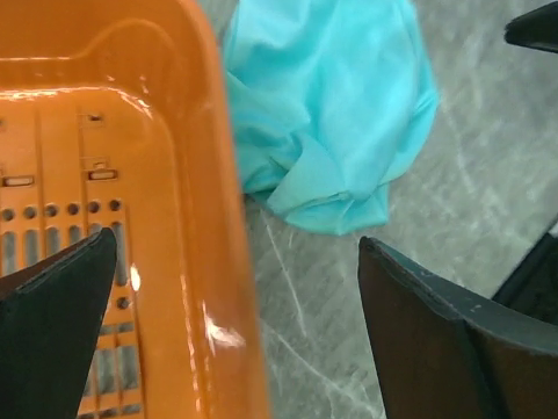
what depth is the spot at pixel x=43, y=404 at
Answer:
0.100 m
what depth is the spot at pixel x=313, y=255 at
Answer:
0.413 m
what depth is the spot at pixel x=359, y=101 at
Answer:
0.395 m
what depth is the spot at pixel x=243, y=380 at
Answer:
0.238 m
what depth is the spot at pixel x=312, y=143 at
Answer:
0.376 m
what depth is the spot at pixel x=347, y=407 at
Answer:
0.395 m
